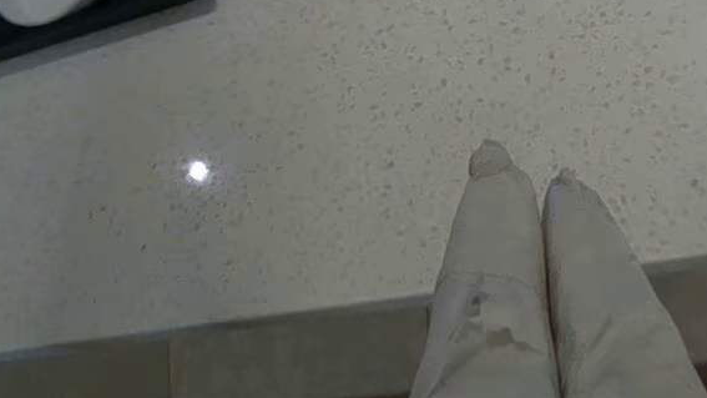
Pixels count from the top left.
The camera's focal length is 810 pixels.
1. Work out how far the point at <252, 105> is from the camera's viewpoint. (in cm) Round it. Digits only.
45
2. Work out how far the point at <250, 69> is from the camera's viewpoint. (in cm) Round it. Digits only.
46
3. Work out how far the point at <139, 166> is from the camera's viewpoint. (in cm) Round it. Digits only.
48
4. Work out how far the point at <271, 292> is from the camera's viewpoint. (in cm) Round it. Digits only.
44
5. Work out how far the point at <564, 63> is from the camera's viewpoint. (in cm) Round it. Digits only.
37
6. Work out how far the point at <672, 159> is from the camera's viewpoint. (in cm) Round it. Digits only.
34
